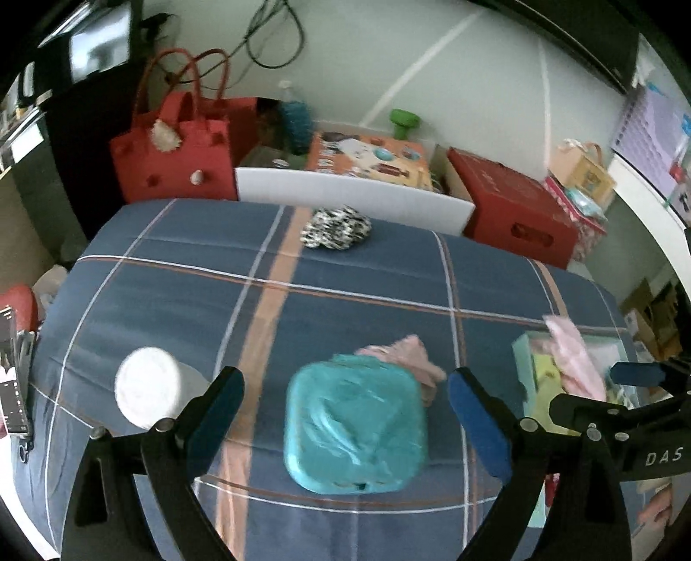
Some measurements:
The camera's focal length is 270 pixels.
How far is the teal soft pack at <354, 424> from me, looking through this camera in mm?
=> about 134 millimeters
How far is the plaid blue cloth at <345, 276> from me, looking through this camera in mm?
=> about 307 millimeters
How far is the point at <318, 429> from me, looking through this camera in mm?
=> about 132 millimeters
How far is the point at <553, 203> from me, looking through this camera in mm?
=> about 520 millimeters
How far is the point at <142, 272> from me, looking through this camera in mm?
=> about 263 millimeters
